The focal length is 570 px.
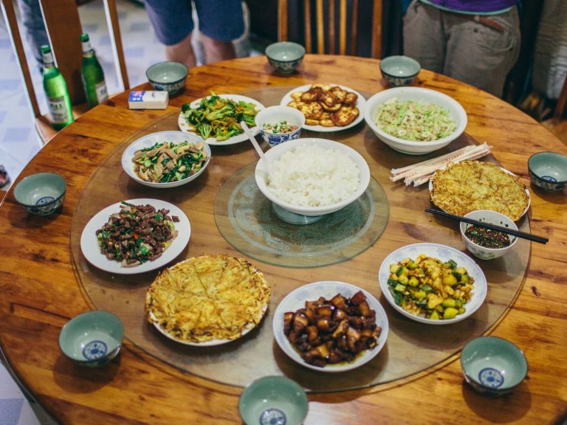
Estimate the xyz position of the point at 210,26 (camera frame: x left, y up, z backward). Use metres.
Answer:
(0.52, 1.31, -4.02)

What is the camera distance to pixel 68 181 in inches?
92.3

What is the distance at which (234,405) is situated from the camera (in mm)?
1575

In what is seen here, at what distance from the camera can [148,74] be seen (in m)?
2.81

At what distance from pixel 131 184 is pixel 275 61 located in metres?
1.03

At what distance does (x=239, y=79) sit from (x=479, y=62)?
153 cm

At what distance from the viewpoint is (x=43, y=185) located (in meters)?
2.25

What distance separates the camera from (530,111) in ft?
13.9

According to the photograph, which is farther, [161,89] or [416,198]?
[161,89]

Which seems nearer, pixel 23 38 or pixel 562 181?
pixel 562 181

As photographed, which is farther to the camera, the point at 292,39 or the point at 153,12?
the point at 292,39

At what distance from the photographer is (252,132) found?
246 centimetres

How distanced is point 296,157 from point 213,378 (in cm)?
94

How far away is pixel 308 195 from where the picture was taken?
206 cm

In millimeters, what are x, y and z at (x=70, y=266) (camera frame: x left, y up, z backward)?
(731, -187, -1987)

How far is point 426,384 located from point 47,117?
8.74ft

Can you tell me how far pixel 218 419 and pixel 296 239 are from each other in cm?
73

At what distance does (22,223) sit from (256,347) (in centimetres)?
106

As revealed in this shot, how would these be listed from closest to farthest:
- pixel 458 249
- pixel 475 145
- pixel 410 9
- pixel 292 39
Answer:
pixel 458 249, pixel 475 145, pixel 410 9, pixel 292 39

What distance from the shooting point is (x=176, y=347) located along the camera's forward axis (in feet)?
5.66

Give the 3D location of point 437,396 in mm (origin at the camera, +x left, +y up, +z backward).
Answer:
(-435, -520, -1576)

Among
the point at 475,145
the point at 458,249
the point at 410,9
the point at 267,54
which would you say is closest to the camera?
the point at 458,249

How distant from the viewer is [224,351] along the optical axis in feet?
5.61
